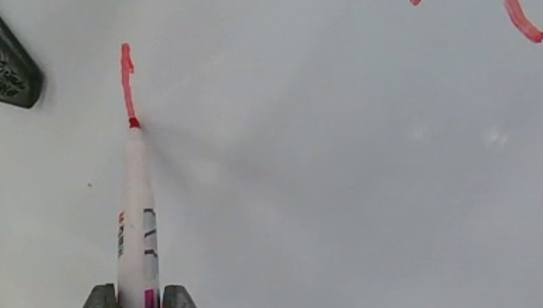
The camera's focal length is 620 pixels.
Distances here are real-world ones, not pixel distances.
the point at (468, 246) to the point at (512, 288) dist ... 0.022 m.
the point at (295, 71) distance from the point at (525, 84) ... 0.058 m.
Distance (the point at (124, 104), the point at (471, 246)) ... 0.116 m.
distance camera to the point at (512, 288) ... 0.205 m.
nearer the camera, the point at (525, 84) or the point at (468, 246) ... The point at (525, 84).
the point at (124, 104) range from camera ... 0.189 m.
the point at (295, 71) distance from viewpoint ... 0.176 m.
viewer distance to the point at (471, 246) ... 0.199 m.
